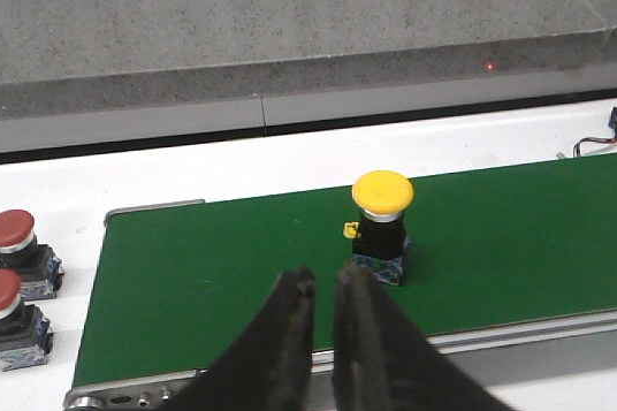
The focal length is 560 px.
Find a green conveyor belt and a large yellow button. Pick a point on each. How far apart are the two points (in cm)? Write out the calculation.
Green conveyor belt: pixel (579, 236), depth ≈ 41.2 cm
Large yellow button: pixel (382, 191), depth ≈ 35.2 cm
Gap across the image ≈ 15.2 cm
Depth gap = 41.2 - 35.2 = 6.0 cm
Total distance = √(gap across the image² + depth gap²) = √(15.2² + 6.0²) = 16.3 cm
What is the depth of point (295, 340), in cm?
8.6
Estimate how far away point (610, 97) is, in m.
0.678
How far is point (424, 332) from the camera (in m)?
0.357
